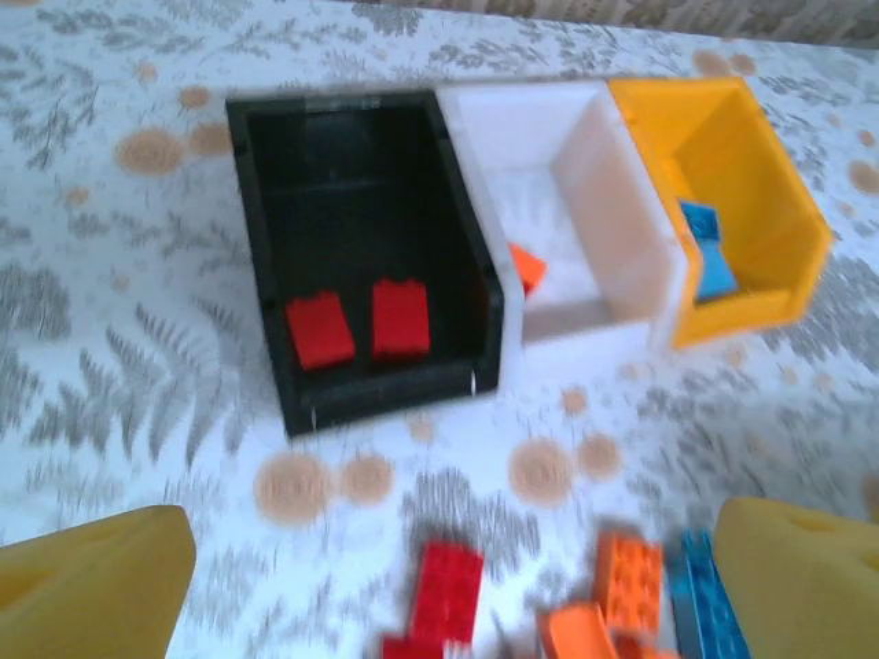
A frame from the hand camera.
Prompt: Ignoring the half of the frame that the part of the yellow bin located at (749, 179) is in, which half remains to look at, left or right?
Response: Left

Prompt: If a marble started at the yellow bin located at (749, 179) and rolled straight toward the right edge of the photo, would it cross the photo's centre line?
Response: No

